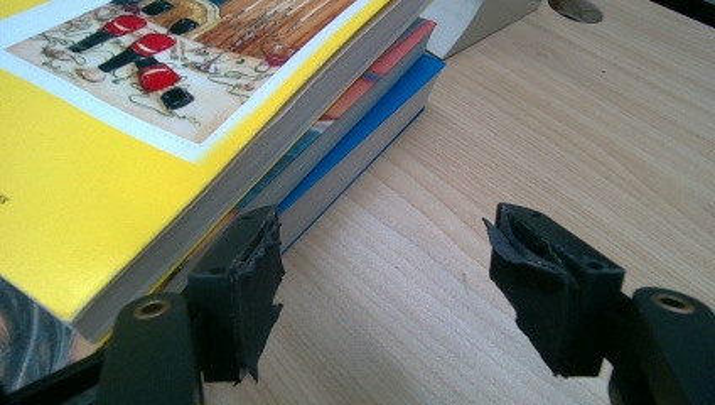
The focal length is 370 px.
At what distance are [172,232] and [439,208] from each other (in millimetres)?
126

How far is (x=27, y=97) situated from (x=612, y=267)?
0.149 metres

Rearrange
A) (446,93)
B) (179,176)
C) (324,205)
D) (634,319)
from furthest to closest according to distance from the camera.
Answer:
(446,93) > (324,205) > (179,176) > (634,319)

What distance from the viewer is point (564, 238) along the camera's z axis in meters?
0.078

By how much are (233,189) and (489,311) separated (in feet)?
0.375

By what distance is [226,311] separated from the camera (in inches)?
2.63

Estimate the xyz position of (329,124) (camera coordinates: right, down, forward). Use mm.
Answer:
(-9, -28, 130)

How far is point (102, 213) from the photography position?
0.268 feet

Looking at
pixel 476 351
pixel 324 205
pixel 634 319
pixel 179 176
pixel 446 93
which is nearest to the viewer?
pixel 634 319

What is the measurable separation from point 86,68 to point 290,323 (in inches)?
4.26

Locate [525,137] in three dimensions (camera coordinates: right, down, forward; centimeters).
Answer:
(10.0, -3.9, 21.6)

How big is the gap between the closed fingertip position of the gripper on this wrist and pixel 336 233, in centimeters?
5.5

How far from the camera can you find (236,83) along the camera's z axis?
0.110 metres

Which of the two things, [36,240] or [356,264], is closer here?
[36,240]

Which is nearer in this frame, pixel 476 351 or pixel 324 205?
pixel 476 351

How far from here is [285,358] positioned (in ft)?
0.434

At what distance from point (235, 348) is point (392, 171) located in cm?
13.4

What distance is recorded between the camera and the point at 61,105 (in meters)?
0.100

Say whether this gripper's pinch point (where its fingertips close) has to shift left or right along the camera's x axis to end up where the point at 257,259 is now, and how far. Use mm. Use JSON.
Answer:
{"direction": "left", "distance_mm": 30}

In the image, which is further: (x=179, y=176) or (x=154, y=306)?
(x=179, y=176)

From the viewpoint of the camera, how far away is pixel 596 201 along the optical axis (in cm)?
19.4

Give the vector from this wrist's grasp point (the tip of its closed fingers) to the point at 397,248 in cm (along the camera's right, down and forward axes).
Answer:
(0.9, 1.2, 5.1)

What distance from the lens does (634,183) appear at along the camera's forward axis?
8.08 inches

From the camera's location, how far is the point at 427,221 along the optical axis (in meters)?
0.173

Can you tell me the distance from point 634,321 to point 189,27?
15.0 centimetres

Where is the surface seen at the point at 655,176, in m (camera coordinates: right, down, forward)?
(0.173, -0.016, 0.210)

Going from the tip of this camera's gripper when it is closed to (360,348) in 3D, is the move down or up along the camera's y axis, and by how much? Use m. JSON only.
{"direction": "down", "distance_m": 0.046}
